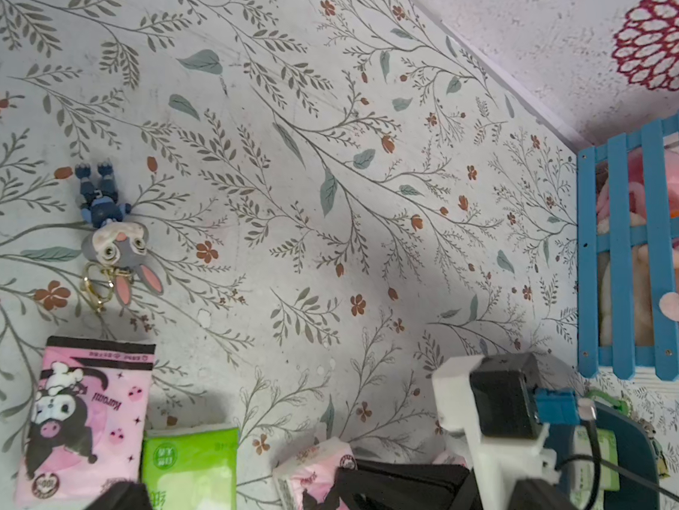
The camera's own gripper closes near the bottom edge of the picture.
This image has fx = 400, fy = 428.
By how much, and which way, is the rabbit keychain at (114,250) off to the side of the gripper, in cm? 12.5 cm left
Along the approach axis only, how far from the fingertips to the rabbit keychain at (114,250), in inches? 5.6 in
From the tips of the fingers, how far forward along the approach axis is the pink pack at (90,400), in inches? 3.7 in
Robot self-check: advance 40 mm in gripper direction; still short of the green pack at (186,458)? yes
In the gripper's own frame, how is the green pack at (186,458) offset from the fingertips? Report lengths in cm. 8.6 cm left / 10.0 cm down / 9.5 cm forward
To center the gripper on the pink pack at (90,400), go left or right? left
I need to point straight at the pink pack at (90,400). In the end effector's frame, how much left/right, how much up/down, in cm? 12.7 cm left / 5.9 cm down
